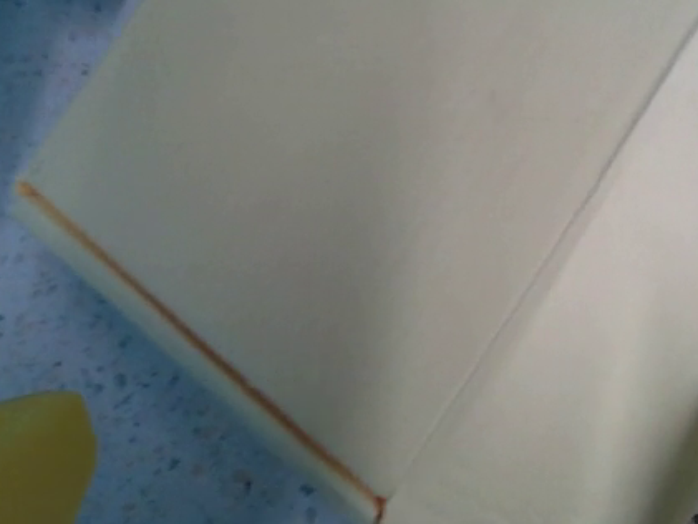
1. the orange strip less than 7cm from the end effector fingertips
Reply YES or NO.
NO
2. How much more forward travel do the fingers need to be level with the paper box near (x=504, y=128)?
3.3cm
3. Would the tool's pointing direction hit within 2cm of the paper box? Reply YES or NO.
NO
